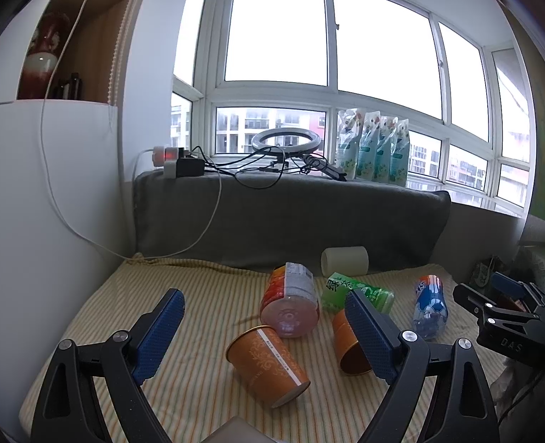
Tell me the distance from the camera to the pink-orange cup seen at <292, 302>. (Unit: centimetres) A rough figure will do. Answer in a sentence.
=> The pink-orange cup seen at <292, 302> appears at a camera distance of 27 centimetres.
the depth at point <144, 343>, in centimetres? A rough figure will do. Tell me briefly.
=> The distance from the camera to point <144, 343> is 6 centimetres.
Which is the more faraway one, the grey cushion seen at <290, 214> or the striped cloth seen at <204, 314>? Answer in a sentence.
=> From the camera's viewpoint, the farther of the grey cushion seen at <290, 214> and the striped cloth seen at <204, 314> is the grey cushion.
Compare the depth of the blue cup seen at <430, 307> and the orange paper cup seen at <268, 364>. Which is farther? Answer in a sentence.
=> Comparing the orange paper cup seen at <268, 364> and the blue cup seen at <430, 307>, the more distant object is the blue cup.
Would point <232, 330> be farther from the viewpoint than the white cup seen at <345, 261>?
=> no
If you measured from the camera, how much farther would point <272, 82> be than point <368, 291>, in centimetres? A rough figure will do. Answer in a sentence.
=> The depth gap between point <368, 291> and the farther point <272, 82> is 73 centimetres.
